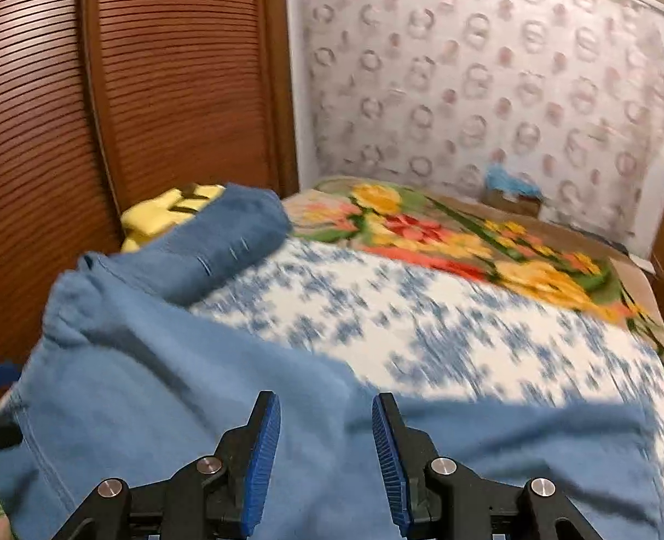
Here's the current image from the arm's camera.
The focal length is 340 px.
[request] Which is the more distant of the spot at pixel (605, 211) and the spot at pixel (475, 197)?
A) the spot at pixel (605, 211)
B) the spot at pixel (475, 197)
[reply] B)
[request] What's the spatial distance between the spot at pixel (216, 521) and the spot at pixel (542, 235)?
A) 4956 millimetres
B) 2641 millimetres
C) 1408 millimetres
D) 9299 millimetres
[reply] C)
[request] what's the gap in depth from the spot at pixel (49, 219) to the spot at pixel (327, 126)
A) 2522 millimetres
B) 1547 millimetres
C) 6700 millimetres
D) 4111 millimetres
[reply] B)
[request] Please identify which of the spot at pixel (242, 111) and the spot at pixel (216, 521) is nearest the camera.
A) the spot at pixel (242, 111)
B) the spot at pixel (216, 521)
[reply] B)
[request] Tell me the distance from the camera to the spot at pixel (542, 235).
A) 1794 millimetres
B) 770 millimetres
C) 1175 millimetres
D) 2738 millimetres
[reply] C)
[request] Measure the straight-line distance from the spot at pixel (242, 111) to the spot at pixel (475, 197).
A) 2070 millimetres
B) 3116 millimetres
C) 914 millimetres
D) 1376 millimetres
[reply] D)
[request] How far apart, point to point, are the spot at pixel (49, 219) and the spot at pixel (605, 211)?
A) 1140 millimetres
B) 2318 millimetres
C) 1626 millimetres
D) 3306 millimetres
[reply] B)
